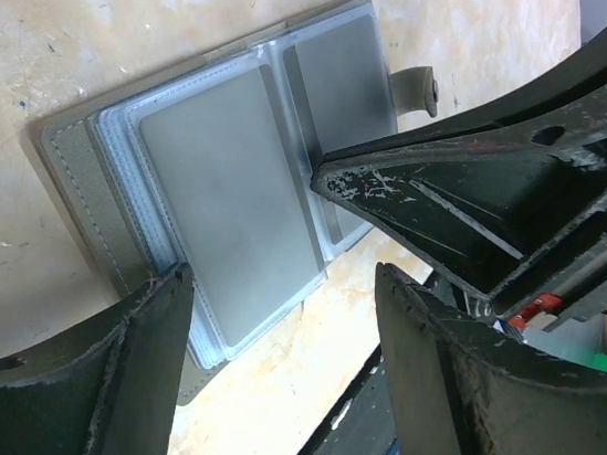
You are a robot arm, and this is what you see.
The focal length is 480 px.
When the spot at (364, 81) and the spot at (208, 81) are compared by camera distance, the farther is the spot at (364, 81).
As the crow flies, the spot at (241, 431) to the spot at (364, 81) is 15.6 cm.
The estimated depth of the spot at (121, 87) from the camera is 13.6 cm.
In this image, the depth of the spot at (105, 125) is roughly 12.8 cm.
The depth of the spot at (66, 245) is 13.1 cm.
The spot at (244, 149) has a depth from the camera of 16.5 cm.
